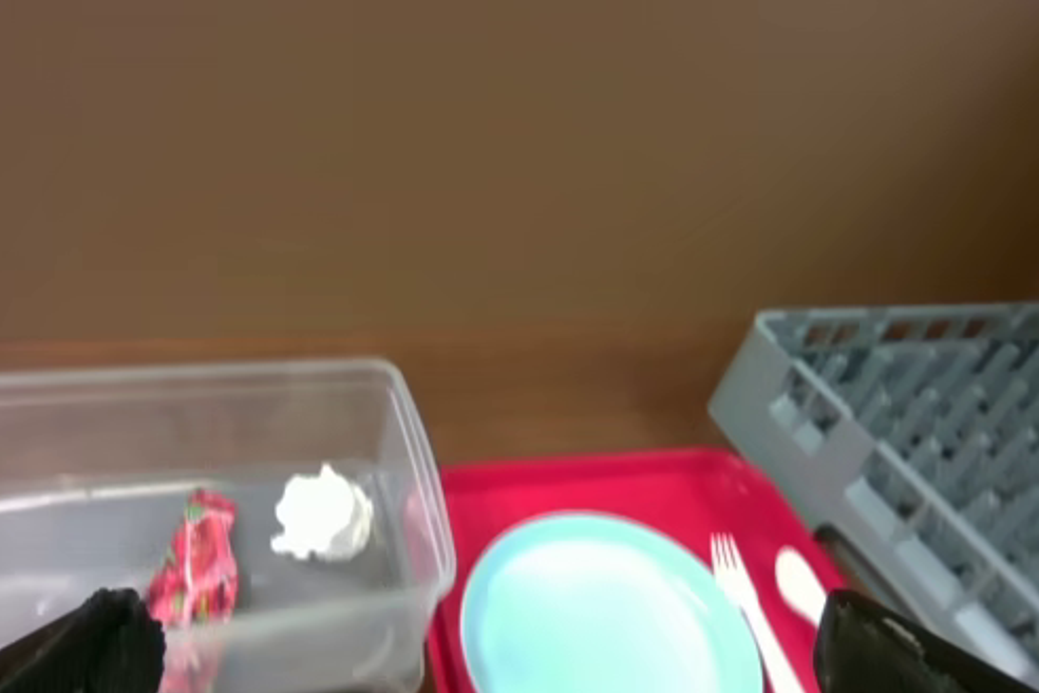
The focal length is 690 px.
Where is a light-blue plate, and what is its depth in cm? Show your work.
Position in the image: (611, 656)
Edge pixels: (463, 637), (750, 637)
Apparent size = 750 - 463 = 287 px
Physical size: about 18.0 cm
Distance from the camera = focal length * physical size / apparent size = 690 * 18.0 / 287 = 43.3 cm
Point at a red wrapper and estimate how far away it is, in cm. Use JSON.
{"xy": [195, 588], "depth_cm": 40.0}
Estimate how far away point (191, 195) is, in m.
0.53
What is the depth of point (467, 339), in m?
0.67
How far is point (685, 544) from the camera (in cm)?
50.2
